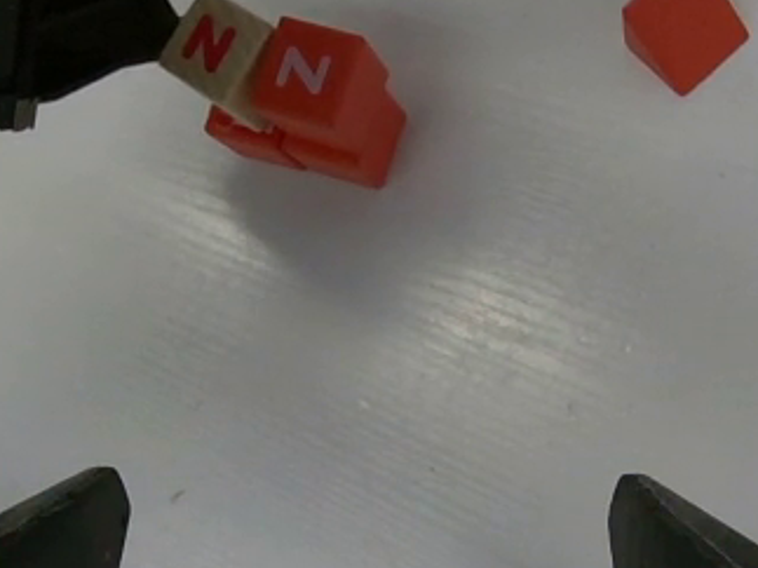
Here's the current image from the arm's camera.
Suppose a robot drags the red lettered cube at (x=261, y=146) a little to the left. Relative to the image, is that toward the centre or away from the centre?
away from the centre

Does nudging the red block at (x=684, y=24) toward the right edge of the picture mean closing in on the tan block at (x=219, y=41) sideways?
no

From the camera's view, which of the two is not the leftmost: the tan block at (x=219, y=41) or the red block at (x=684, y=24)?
the red block

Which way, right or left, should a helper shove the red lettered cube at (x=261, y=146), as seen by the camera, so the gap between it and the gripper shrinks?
right

